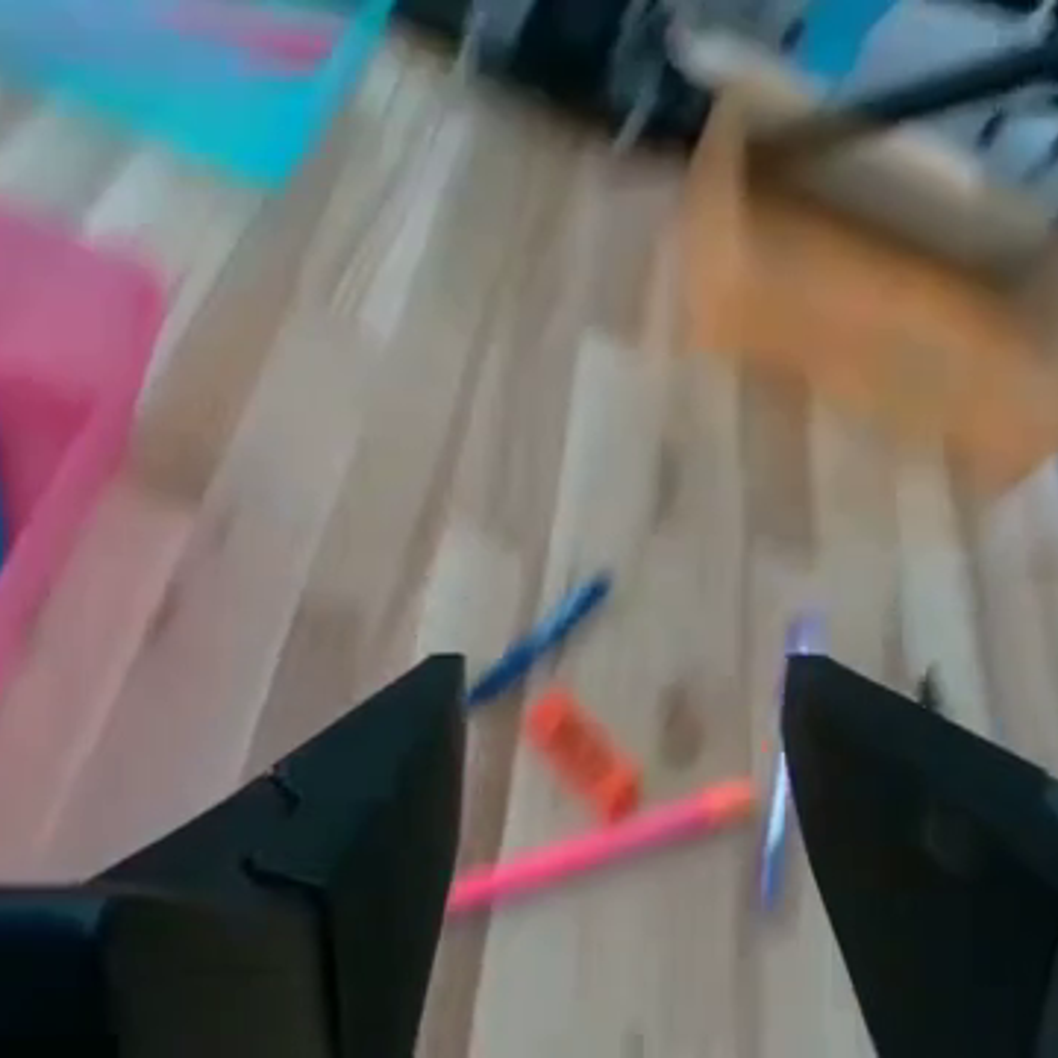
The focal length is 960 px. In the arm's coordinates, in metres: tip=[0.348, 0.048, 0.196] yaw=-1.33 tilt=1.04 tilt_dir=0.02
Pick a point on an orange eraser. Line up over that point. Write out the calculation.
Orange eraser: at (565, 733)
Going straight down, the gripper lands at: (323, 1030)
Offset right in the image ≈ 0.073 m
Offset up in the image ≈ 0.103 m
Image right, in the arm's axes = (cos(yaw), sin(yaw)) = (cos(-1.33), sin(-1.33)) = (0.238, -0.971)
Image up, in the arm's axes = (-sin(yaw), cos(yaw)) = (0.971, 0.238)
Move = offset right × image right + offset up × image up = 0.073 × (0.238, -0.971) + 0.103 × (0.971, 0.238) = (0.117, -0.046) m
Goal = tip + move = (0.348, 0.048) + (0.117, -0.046) = (0.465, 0.002) m
Distance to move = √(0.117² + (-0.046)²) = 0.126 m
Lined up to begin with (within 0.02 m)? 0.126 ≥ 0.02, so no
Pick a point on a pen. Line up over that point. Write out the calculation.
Pen: at (580, 603)
Going straight down, the gripper lands at: (323, 1030)
Offset right in the image ≈ 0.078 m
Offset up in the image ≈ 0.160 m
Image right, in the arm's axes = (cos(yaw), sin(yaw)) = (cos(-1.33), sin(-1.33)) = (0.238, -0.971)
Image up, in the arm's axes = (-sin(yaw), cos(yaw)) = (0.971, 0.238)
Move = offset right × image right + offset up × image up = 0.078 × (0.238, -0.971) + 0.160 × (0.971, 0.238) = (0.174, -0.038) m
Goal = tip + move = (0.348, 0.048) + (0.174, -0.038) = (0.522, 0.010) m
Distance to move = √(0.174² + (-0.038)²) = 0.178 m
Lined up to begin with (within 0.02 m)? 0.178 ≥ 0.02, so no
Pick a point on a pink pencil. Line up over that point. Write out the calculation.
Pink pencil: at (715, 806)
Going straight down, the gripper lands at: (323, 1030)
Offset right in the image ≈ 0.130 m
Offset up in the image ≈ 0.082 m
Image right, in the arm's axes = (cos(yaw), sin(yaw)) = (cos(-1.33), sin(-1.33)) = (0.238, -0.971)
Image up, in the arm's axes = (-sin(yaw), cos(yaw)) = (0.971, 0.238)
Move = offset right × image right + offset up × image up = 0.130 × (0.238, -0.971) + 0.082 × (0.971, 0.238) = (0.111, -0.107) m
Goal = tip + move = (0.348, 0.048) + (0.111, -0.107) = (0.459, -0.059) m
Distance to move = √(0.111² + (-0.107)²) = 0.154 m
Lined up to begin with (within 0.02 m)? 0.154 ≥ 0.02, so no
